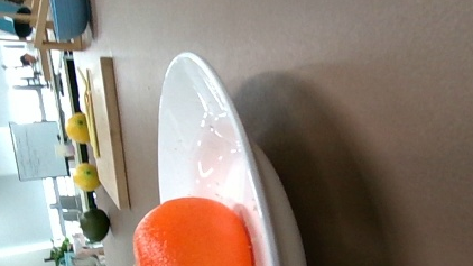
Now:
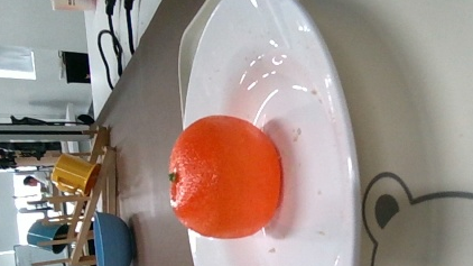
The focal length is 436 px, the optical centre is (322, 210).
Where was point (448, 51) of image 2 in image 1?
out of view
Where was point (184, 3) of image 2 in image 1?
out of view
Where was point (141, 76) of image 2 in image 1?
out of view
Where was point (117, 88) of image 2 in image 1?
out of view
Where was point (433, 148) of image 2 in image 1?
out of view
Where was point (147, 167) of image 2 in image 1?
out of view
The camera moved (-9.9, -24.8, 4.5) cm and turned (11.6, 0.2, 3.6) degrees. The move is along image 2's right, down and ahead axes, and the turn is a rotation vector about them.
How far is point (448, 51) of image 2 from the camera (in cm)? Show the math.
Match in image 1: out of view, so can't triangulate
Estimated depth ≈ 16.2 cm
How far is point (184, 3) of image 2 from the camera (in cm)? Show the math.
Match in image 1: out of view, so can't triangulate
Estimated depth ≈ 42.7 cm
